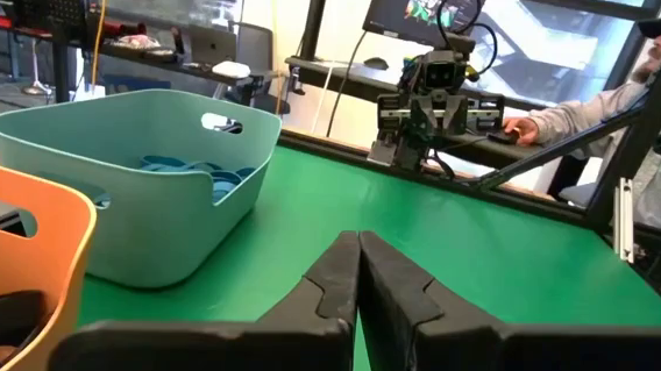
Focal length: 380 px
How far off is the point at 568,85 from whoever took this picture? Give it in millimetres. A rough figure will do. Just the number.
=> 2054
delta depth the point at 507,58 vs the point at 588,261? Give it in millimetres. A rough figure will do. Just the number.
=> 1498
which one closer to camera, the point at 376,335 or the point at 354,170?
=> point at 376,335
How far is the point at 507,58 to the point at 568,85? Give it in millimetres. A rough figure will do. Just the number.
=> 352
